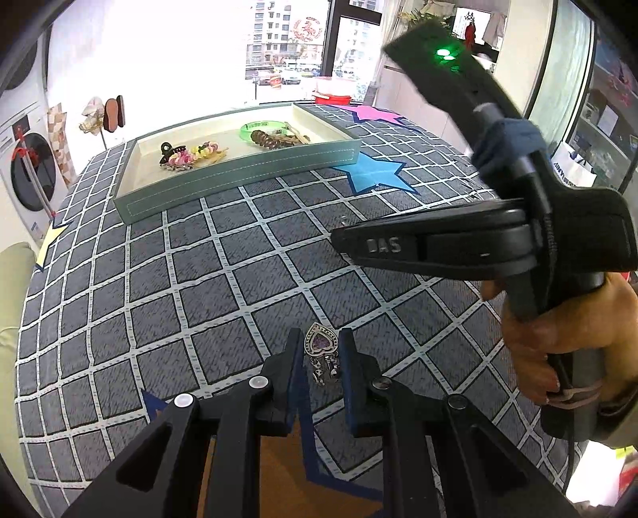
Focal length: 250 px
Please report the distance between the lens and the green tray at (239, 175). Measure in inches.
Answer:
roughly 9.0 inches
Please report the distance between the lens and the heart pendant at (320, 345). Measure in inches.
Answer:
roughly 4.7 inches
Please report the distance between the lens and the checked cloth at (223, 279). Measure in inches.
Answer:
roughly 6.5 inches
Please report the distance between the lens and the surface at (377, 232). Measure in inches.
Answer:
roughly 3.2 inches
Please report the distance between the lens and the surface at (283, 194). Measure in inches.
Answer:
roughly 9.3 inches
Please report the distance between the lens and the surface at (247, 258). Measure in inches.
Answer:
roughly 7.1 inches
